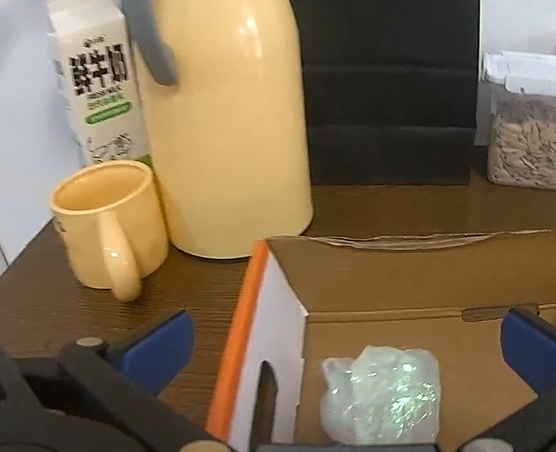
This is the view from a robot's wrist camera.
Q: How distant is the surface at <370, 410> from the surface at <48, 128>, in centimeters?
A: about 66.8 cm
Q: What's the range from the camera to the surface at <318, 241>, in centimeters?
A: about 30.4 cm
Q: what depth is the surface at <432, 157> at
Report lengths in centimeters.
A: about 48.2 cm
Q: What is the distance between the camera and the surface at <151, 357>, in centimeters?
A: about 11.8 cm
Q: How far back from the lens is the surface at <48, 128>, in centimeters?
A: about 68.8 cm
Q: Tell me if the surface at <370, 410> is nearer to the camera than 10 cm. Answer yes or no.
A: no
